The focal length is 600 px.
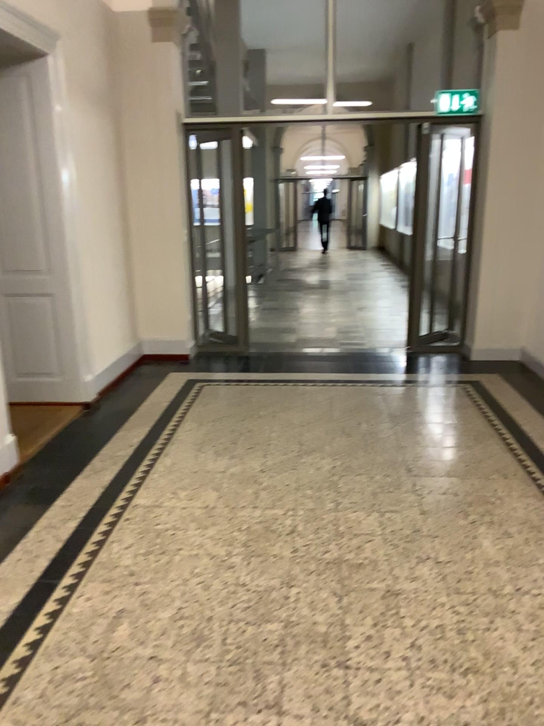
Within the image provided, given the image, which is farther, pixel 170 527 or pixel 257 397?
pixel 257 397

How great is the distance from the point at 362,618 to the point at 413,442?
1704 millimetres

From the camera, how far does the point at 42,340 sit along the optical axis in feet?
14.0

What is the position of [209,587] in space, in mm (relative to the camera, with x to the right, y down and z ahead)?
(-247, 880, 2340)

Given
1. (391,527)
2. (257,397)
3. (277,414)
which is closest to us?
(391,527)

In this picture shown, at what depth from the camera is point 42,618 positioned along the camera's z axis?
2170mm

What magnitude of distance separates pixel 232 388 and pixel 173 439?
1091 mm

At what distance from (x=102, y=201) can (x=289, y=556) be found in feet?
11.5

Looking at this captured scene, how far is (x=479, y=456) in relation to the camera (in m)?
3.50

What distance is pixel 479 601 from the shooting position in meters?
2.23

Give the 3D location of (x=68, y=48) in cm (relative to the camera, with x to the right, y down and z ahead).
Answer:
(-141, -215, 413)

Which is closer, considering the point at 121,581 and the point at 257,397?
the point at 121,581

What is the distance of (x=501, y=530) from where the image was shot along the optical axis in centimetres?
270

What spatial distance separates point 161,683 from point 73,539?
38.8 inches

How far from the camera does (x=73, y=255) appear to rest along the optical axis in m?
4.17

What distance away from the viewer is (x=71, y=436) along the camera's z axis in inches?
152

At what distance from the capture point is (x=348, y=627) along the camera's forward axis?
2111 mm

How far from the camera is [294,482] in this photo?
3.20 metres

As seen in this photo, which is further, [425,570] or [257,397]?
[257,397]

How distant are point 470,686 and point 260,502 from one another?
1.36 m

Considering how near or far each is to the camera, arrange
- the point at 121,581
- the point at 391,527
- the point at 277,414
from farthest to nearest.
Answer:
the point at 277,414, the point at 391,527, the point at 121,581

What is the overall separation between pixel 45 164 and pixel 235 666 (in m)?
3.32

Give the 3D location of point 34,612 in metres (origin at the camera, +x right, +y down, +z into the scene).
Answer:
(-0.87, 0.92, 2.19)
